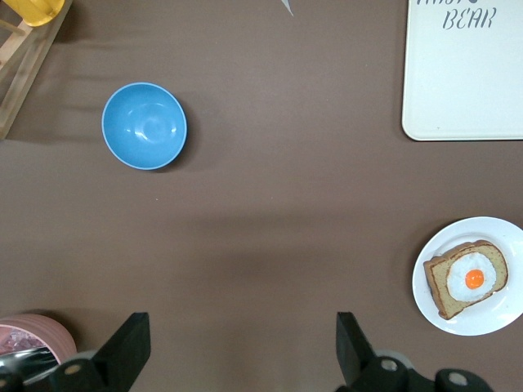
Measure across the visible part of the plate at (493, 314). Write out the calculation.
True size: about 21.7 cm
Edge pixels: (467, 218), (467, 335)
Size in the image = 335 - 218 = 117 px
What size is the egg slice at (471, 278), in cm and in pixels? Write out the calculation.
True size: about 8.6 cm
Edge pixels: (471, 253), (471, 300)
Size in the image = 300 - 253 = 47 px
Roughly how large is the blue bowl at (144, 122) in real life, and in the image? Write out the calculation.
True size: about 13.5 cm
Edge pixels: (114, 155), (173, 96)
Size in the image = sqrt((173 - 114)^2 + (155 - 96)^2) = 83 px
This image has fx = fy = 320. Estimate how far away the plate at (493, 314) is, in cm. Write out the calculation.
Depth = focal length * true size / size in the image = 320 * 21.7 / 117 = 59.4 cm
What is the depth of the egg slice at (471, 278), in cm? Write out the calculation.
Depth = focal length * true size / size in the image = 320 * 8.6 / 47 = 58.6 cm
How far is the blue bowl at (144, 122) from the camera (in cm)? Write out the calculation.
Depth = focal length * true size / size in the image = 320 * 13.5 / 83 = 52.0 cm
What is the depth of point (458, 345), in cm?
61.0
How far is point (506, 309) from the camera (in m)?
0.568
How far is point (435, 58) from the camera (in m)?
0.524
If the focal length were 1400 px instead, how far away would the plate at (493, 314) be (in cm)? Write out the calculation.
Depth = focal length * true size / size in the image = 1400 * 21.7 / 117 = 259.7 cm
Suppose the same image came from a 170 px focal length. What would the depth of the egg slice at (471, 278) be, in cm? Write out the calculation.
Depth = focal length * true size / size in the image = 170 * 8.6 / 47 = 31.1 cm
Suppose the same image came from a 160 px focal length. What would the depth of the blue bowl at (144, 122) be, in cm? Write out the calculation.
Depth = focal length * true size / size in the image = 160 * 13.5 / 83 = 26.0 cm
